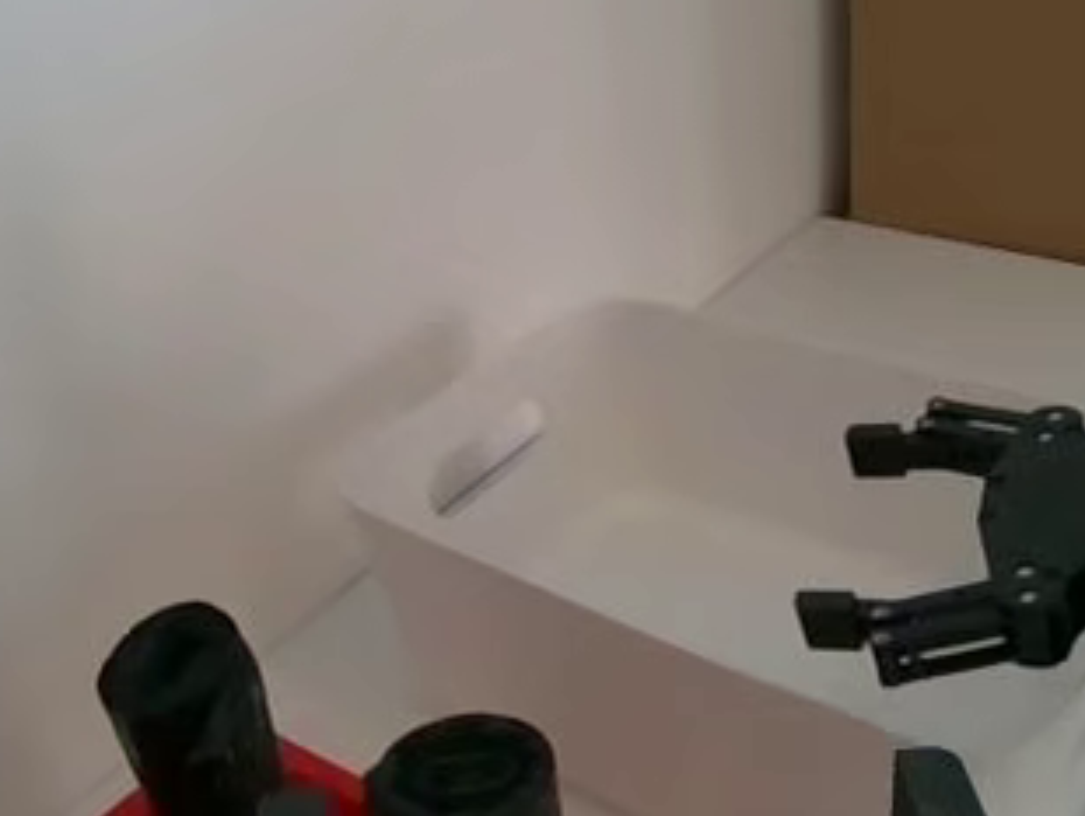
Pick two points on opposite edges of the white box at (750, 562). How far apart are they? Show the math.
True span ≈ 21.6 cm
Opposite edges: (630, 811), (850, 358)
Span in the image = √((850 − 630)² + (811 − 358)²) = 504 px
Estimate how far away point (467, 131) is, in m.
0.69
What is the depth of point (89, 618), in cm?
56.7
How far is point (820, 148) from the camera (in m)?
0.98
